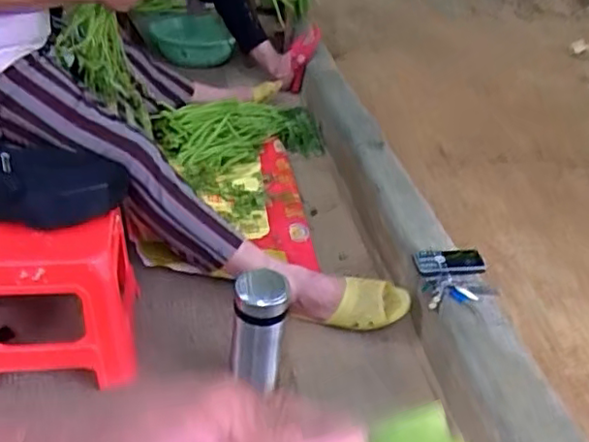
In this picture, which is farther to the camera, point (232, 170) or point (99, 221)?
point (232, 170)

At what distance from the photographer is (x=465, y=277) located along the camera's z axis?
3.664 ft

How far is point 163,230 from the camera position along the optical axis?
1169mm

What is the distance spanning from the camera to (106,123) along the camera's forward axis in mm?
1177

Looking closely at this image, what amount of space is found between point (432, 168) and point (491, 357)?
0.642m

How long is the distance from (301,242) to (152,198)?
0.357m

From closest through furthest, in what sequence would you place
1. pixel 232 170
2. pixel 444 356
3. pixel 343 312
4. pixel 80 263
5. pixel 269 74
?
1. pixel 80 263
2. pixel 444 356
3. pixel 343 312
4. pixel 232 170
5. pixel 269 74

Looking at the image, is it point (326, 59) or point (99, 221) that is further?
point (326, 59)

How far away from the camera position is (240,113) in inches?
64.35

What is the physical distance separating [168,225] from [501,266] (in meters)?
0.627

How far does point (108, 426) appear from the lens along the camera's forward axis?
23.1 cm

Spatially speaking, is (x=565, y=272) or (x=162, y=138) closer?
(x=565, y=272)

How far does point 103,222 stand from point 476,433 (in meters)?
0.648

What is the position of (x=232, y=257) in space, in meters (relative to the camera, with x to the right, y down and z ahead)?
(-0.115, 0.066, 1.160)

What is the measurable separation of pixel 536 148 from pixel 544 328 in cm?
62.8

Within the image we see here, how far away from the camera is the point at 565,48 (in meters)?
2.131

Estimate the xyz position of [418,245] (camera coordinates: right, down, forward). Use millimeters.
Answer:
(247, 50, 1295)

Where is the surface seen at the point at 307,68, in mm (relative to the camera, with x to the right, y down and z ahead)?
(36, -423, 1770)

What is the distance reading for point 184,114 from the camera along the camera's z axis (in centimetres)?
159.6

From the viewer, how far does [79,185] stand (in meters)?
0.995

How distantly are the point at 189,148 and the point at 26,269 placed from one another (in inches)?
30.84

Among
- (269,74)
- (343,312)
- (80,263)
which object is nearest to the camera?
(80,263)

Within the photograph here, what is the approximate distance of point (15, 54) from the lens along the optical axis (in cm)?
117.2
